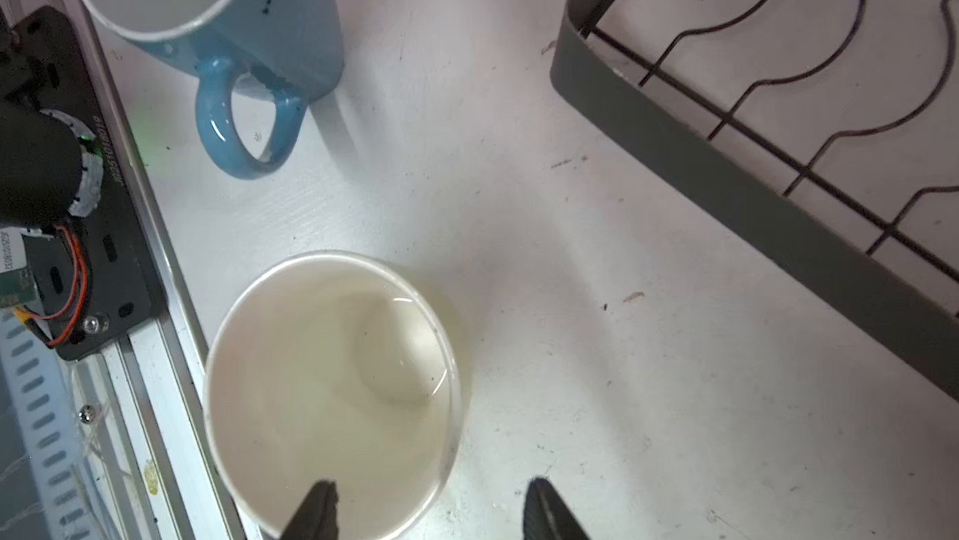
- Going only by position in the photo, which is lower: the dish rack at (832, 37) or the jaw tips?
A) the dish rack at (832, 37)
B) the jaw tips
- B
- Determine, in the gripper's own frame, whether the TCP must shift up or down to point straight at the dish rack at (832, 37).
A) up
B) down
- A
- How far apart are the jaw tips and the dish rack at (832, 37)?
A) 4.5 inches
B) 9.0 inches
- B
